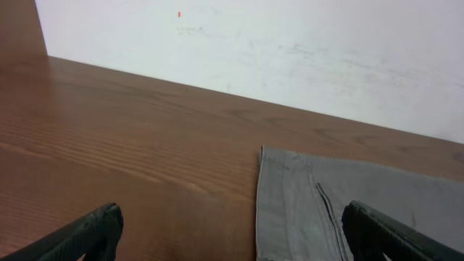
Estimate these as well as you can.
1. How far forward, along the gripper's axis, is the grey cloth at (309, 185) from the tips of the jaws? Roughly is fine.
0.23 meters.
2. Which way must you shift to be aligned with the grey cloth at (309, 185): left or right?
Right.
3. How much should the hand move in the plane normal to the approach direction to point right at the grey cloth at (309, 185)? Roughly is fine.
0.12 meters to the right and 0.17 meters down.
